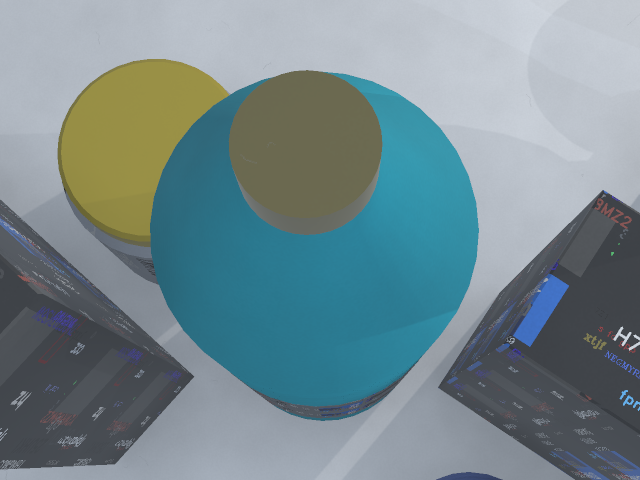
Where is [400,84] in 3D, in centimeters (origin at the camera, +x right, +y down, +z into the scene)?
(4.1, -7.8, 53.6)

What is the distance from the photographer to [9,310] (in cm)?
24.5

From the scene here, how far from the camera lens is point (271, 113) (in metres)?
0.209

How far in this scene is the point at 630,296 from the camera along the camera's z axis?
308 mm

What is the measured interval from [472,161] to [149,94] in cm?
17.8

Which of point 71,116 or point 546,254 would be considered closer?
point 546,254

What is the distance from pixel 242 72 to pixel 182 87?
0.385 feet

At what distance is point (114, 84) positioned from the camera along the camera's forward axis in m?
0.425

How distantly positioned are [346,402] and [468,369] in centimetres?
6.5

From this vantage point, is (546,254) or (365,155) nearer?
(365,155)

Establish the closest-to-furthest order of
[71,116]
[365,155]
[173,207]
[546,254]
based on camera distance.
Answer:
[365,155], [173,207], [546,254], [71,116]

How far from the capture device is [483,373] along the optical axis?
378mm

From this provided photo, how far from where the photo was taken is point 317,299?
0.244m

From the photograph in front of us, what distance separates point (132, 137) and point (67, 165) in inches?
1.09

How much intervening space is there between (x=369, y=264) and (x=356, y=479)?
27.9 cm

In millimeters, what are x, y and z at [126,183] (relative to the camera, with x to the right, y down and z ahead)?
(-76, -22, 417)

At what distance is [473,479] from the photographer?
45.2 centimetres

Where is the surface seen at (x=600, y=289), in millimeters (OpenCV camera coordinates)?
(81, 14, 308)

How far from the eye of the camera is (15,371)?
27.1 centimetres

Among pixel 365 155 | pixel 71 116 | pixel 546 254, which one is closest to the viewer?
pixel 365 155

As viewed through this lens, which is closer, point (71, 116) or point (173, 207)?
point (173, 207)

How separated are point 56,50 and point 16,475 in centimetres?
21.2

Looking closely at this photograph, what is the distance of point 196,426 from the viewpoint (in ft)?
1.653
